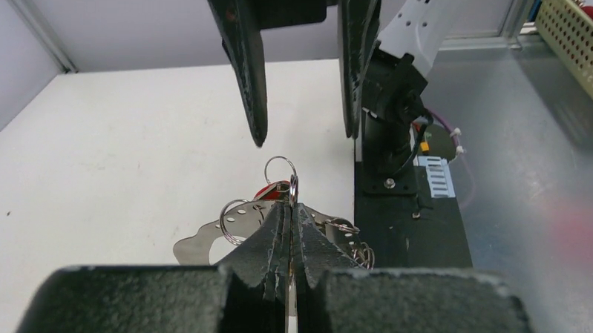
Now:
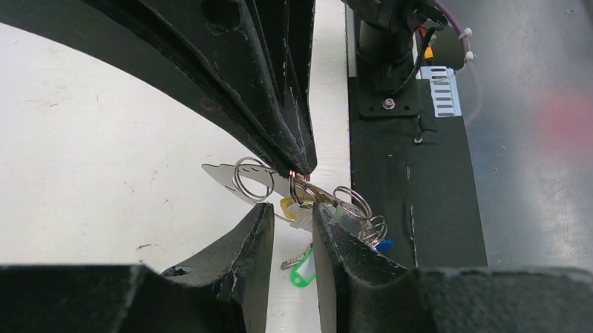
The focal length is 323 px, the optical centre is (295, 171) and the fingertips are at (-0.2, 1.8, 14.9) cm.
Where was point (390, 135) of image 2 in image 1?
[391, 210]
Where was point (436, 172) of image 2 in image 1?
[433, 244]
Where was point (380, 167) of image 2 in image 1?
[381, 237]
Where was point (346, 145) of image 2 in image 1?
[350, 217]
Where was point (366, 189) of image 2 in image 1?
[369, 254]
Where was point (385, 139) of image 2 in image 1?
[386, 213]
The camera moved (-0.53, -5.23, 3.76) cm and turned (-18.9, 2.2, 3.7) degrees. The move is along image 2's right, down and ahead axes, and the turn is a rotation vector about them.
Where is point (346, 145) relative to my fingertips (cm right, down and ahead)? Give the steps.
Match in image 1: (350, 217)
Lens distortion: small
Corrected for the turn = (350, 217) rotated by (18.9, -2.2, -3.7) degrees = (337, 106)
Disparity in y = 106 - 145 = -39 px
Pixels from centre = 106 - 171 = -65 px
Depth = (focal length · move down - pixels from centre · move ahead) / disparity = (323 · (-5.23) - (-65) · 3.76) / (-39) = (-1689.29 - (-244.4)) / (-39) = -1444.89 / (-39) = 37.0 cm
Right of the camera = (x - centre x) · depth / focal length = (346 - 295) · 37.0 / 323 = 5.8 cm
Down from the camera = (y - centre y) · depth / focal length = (145 - 171) · 37.0 / 323 = -3.0 cm
Offset = (right, down, depth) - fingertips = (5.8, -3.0, 37.0) - (-0.2, 1.8, 14.9) = (6.0, -4.8, 22.1) cm
Between the fingers? no
